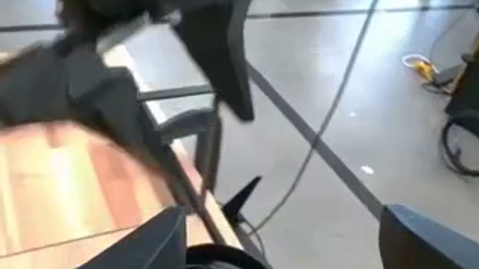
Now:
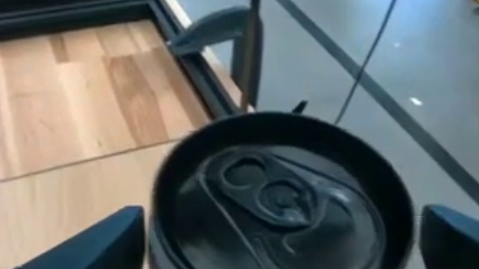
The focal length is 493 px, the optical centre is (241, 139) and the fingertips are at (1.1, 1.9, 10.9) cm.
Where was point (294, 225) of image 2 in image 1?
out of view
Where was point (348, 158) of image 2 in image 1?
out of view
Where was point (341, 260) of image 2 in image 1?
out of view
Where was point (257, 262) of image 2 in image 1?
out of view
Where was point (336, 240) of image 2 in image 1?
out of view
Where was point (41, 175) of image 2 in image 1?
[43, 254]
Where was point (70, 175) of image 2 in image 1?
[66, 254]
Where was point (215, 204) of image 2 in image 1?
out of view
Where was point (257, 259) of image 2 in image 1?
out of view
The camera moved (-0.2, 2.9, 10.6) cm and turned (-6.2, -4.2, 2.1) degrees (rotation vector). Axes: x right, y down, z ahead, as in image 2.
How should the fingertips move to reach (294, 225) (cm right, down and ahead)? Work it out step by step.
In image 1: out of view, so can't triangulate
Estimated depth ≈ 9.6 cm
Right of the camera = (x − centre x) × depth / focal length = (294 − 241) × 9.6 / 493 = 1.0 cm
Down from the camera = (y − centre y) × depth / focal length = (225 − 139) × 9.6 / 493 = 1.7 cm
Offset = (right, down, depth) − fingertips = (1.0, 1.7, 9.6) − (1.1, 1.9, 10.9) = (-0.1, -0.2, -1.3) cm
Is that point where the fingertips would close? yes
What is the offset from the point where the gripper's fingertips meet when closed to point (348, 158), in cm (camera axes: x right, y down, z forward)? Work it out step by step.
In image 1: out of view, so can't triangulate
Estimated depth ≈ 11.1 cm
Right of the camera = (x − centre x) × depth / focal length = (348 − 241) × 11.1 / 493 = 2.4 cm
Down from the camera = (y − centre y) × depth / focal length = (158 − 139) × 11.1 / 493 = 0.4 cm
Offset = (right, down, depth) − fingertips = (2.4, 0.4, 11.1) − (1.1, 1.9, 10.9) = (1.3, -1.5, 0.2) cm
Is that point where the fingertips would close? maybe
